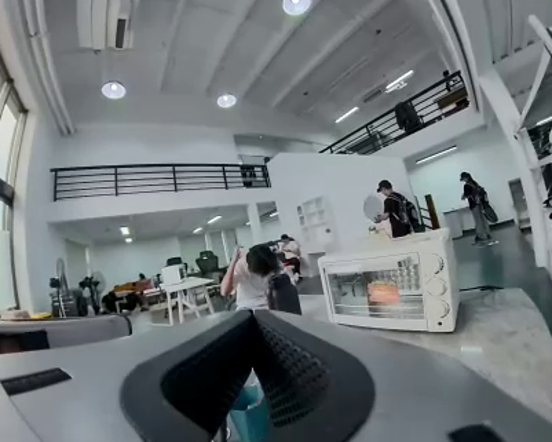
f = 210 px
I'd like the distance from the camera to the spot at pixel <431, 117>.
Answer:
415 cm
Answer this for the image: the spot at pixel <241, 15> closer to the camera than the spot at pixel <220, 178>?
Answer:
yes
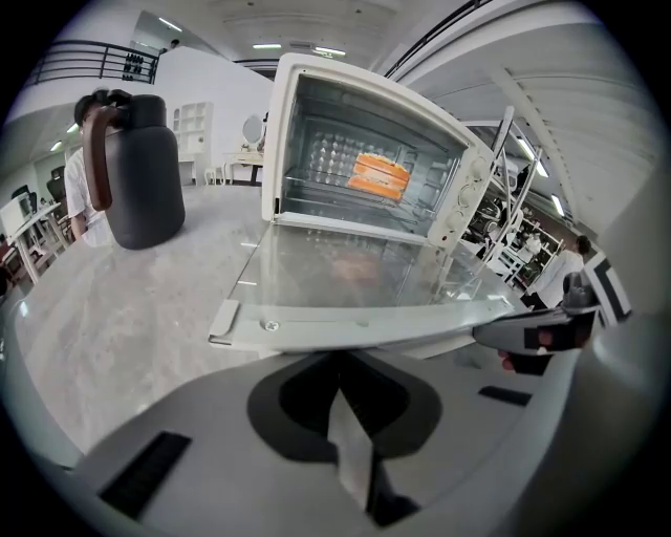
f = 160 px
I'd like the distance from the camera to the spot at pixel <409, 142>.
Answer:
31 cm
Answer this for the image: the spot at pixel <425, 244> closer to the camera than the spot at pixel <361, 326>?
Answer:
no
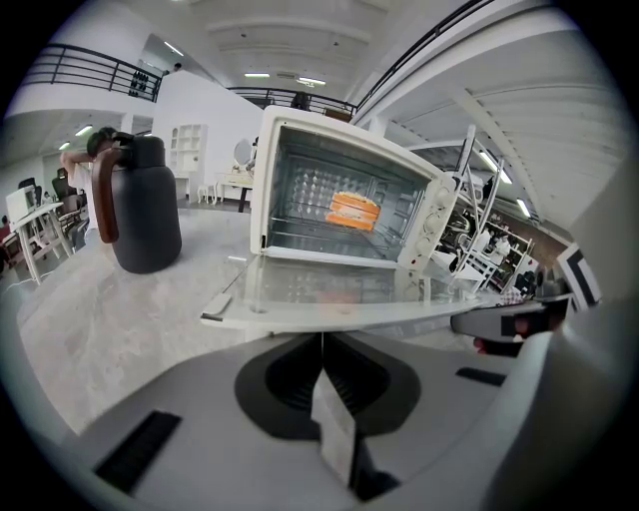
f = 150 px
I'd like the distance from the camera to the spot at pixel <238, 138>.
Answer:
263 cm
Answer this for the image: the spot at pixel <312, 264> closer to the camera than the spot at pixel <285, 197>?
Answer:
yes
